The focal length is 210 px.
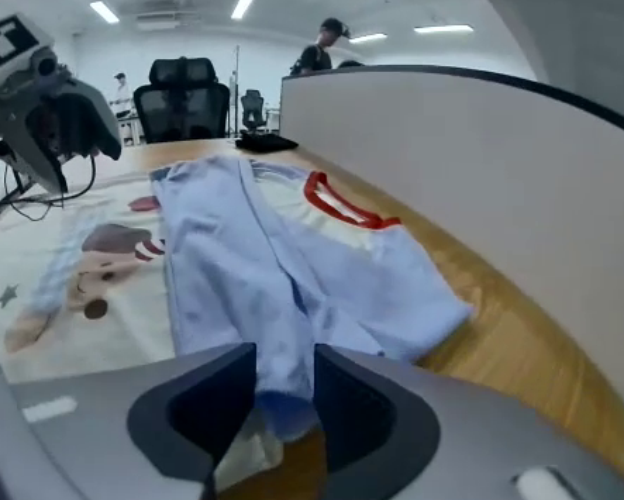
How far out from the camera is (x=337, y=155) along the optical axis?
52.8 centimetres

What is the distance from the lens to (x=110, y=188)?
0.881 ft

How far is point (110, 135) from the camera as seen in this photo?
0.134 metres

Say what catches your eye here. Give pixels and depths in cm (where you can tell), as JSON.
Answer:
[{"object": "grey partition", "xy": [513, 157]}, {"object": "blue cloth", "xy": [226, 242], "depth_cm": 19.3}]

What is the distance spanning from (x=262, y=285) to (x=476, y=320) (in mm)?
203

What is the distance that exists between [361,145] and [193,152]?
17.23 inches

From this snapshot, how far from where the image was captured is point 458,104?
0.810 ft

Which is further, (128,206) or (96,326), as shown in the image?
(128,206)

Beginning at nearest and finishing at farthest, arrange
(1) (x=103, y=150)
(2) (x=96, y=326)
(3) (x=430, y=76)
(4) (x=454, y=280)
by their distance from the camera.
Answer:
(2) (x=96, y=326) → (1) (x=103, y=150) → (4) (x=454, y=280) → (3) (x=430, y=76)

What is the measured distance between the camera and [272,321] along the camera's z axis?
0.439ft

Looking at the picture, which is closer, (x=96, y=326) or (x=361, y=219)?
(x=96, y=326)

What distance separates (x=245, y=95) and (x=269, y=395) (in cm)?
513.0

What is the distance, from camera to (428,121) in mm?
298

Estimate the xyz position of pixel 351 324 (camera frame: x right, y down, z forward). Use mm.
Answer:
(30, 55, 154)

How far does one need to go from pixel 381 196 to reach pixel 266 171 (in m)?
0.225

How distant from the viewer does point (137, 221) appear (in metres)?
0.205

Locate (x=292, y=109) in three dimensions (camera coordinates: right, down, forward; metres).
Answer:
(-0.062, -0.509, 0.680)

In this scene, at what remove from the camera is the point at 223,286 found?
0.150 meters
